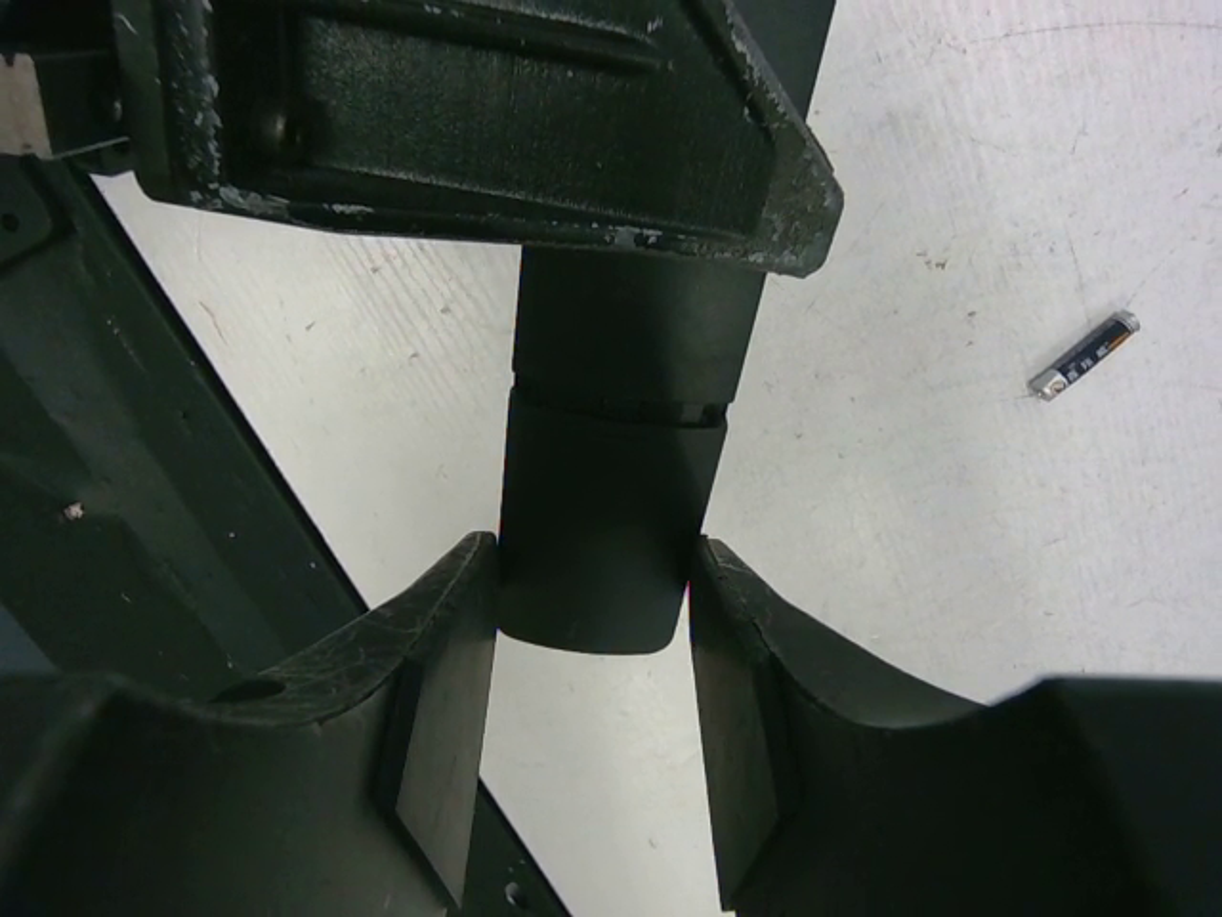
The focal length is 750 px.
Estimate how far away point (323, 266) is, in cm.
27.5
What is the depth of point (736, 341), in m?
0.12
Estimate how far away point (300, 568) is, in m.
0.32
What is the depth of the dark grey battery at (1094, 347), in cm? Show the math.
True size ≈ 4.5 cm
Edge pixels: (1037, 394), (1135, 315)
Apparent size = √((1135 - 1037)² + (394 - 315)²) = 126 px
Depth = focal length × true size / apparent size = 750 × 4.5 / 126 = 26.8 cm
